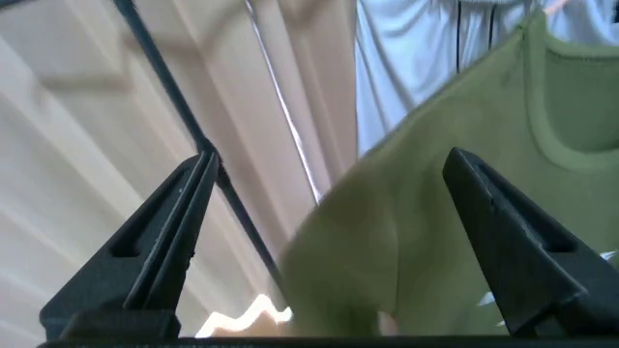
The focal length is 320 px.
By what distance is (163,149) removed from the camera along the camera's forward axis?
0.77 metres

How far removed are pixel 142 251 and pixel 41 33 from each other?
0.66m

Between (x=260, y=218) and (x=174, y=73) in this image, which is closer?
(x=174, y=73)

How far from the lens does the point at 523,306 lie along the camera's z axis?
10.7 cm

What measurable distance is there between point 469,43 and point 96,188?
885 millimetres

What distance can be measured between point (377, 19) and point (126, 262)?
0.64m

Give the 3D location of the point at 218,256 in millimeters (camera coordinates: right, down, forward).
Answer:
(-290, 266, 1037)

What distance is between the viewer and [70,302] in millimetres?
89

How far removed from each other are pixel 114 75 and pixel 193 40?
0.18 m

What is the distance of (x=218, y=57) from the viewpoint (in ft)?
2.20

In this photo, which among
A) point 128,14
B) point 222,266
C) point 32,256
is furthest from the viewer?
point 222,266

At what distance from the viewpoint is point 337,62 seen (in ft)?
2.43

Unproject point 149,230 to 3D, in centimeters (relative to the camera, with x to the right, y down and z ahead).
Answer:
(-5.5, 2.0, 11.1)

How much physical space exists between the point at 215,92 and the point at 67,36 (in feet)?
0.92

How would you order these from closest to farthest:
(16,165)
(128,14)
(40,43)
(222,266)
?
(128,14)
(40,43)
(16,165)
(222,266)

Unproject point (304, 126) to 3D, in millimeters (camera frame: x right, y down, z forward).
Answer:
(-7, -114, 754)

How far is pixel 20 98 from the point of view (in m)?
0.62

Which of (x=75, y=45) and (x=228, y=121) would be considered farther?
(x=228, y=121)

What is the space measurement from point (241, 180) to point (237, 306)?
0.59 m

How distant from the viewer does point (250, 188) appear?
0.92 metres

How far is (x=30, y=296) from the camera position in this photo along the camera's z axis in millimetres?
925

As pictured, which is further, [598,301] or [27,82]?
[27,82]

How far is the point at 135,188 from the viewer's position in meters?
0.76
